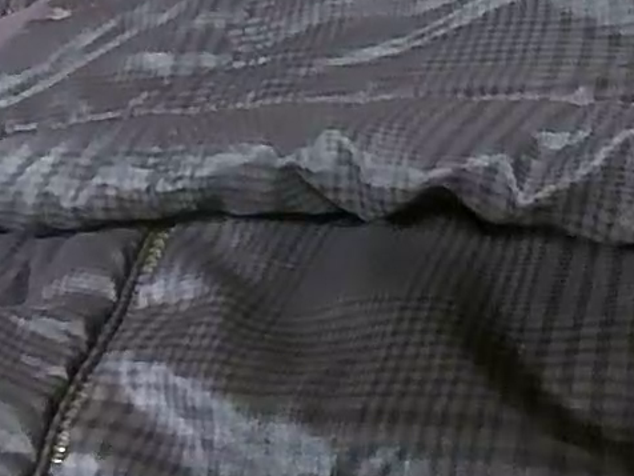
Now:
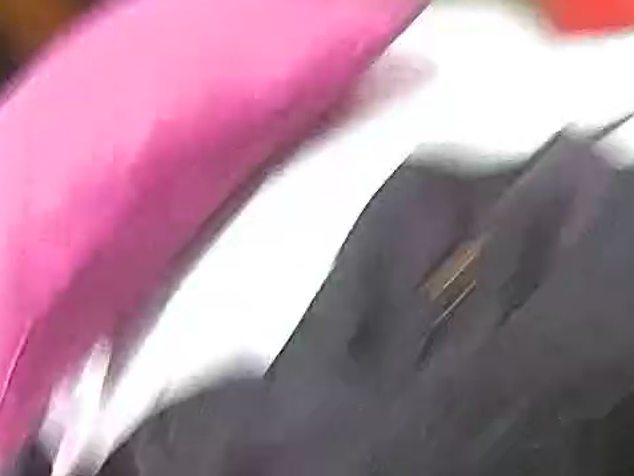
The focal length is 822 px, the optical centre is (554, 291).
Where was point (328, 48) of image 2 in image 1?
out of view
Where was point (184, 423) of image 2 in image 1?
out of view
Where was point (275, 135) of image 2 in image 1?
out of view
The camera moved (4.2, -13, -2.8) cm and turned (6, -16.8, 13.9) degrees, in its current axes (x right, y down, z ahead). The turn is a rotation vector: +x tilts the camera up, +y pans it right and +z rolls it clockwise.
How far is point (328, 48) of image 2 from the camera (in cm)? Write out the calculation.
Same point in image 1: out of view, so can't triangulate
Depth ≈ 39.1 cm
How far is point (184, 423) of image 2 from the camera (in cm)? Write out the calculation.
Same point in image 1: out of view, so can't triangulate
Depth ≈ 38.1 cm
